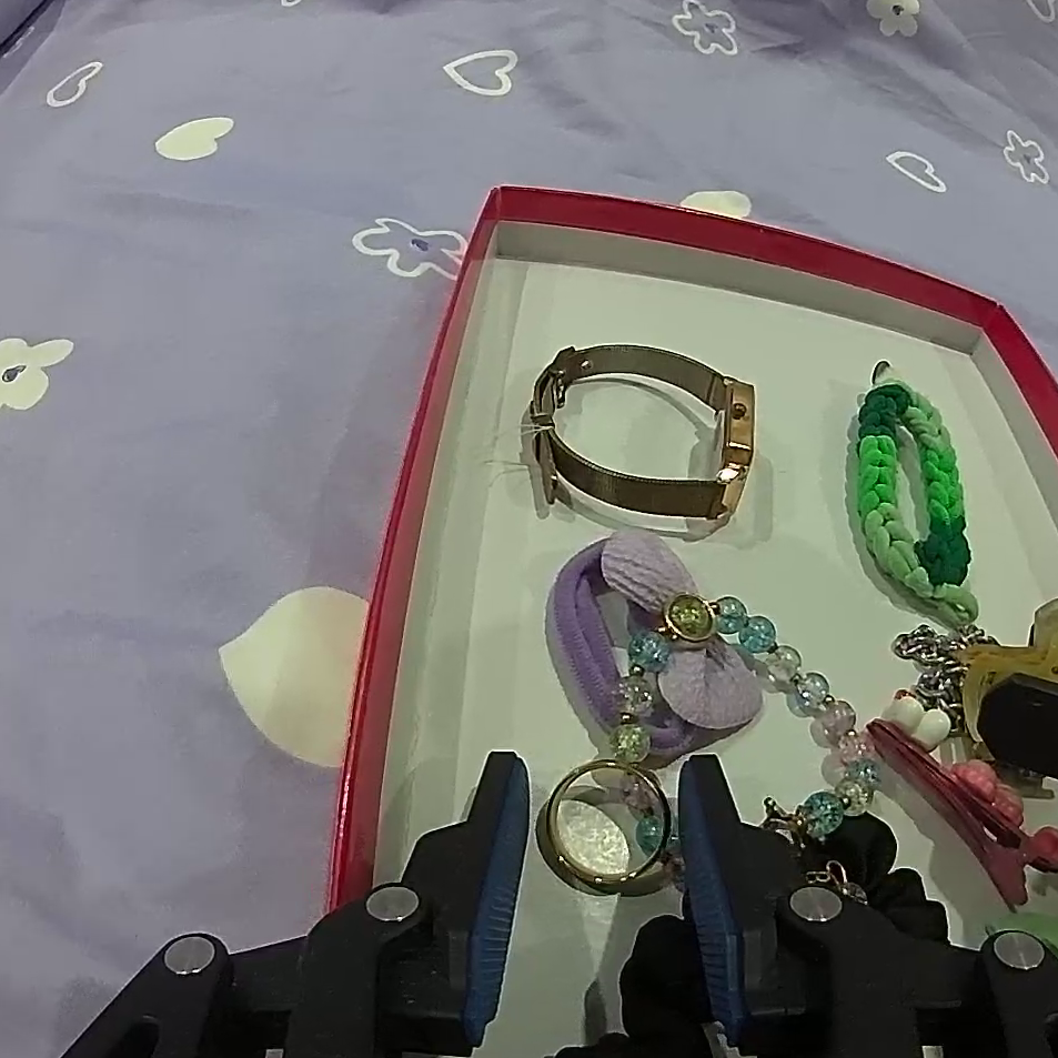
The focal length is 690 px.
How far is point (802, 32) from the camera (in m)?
0.298
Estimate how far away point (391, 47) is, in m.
0.255
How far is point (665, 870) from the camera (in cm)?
12.2
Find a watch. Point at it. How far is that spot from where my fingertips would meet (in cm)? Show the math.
Where the fingertips would meet: pixel (600, 779), depth ≈ 13.1 cm
Watch: pixel (716, 494), depth ≈ 16.2 cm
Forward = object depth - fingertip depth = 16.2 - 13.1 = 3.1 cm
Right of the fingertips ≈ 2.8 cm
Down from the fingertips ≈ -6.0 cm
Total distance = √(forward² + right² + down²) = √(3.1² + 2.8² + (-6.0)²) = 7.3 cm
